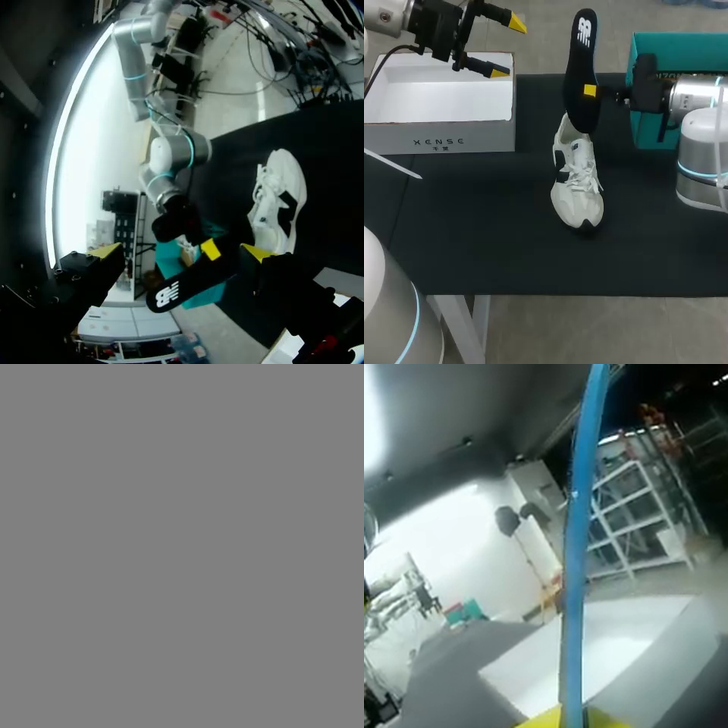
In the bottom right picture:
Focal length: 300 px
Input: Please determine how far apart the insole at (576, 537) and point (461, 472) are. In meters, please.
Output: 5.27 meters
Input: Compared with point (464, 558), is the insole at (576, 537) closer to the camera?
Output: Yes
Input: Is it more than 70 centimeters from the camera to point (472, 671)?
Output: Yes
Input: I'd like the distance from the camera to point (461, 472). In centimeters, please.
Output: 497 centimeters
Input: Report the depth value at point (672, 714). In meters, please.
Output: 0.30 meters
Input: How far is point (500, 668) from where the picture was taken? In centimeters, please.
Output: 57 centimeters
